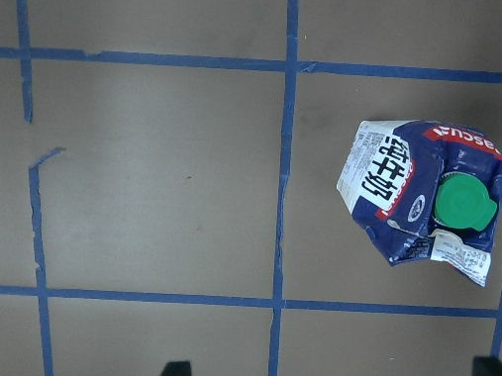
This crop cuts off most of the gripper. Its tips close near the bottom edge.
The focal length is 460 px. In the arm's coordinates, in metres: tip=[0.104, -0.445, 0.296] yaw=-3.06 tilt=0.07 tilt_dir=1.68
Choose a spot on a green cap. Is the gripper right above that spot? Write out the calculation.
Green cap: pixel (463, 205)
Spot straight below the gripper: (307, 208)
Error right in the picture ≈ 0.083 m
Error up in the picture ≈ 0.035 m
Picture right, in the arm's axes = (cos(yaw), sin(yaw)) = (cos(-3.06), sin(-3.06)) = (-0.997, -0.082)
Picture up, in the arm's axes = (-sin(yaw), cos(yaw)) = (0.082, -0.997)
Move = error right × picture right + error up × picture up = 0.083 × (-0.997, -0.082) + 0.035 × (0.082, -0.997) = (-0.080, -0.042) m
Goal = tip + move = (0.104, -0.445) + (-0.080, -0.042) = (0.024, -0.487) m
Length of the move = √((-0.080)² + (-0.042)²) = 0.090 m
Lined up (within 0.02 m)? 0.090 ≥ 0.02, so no
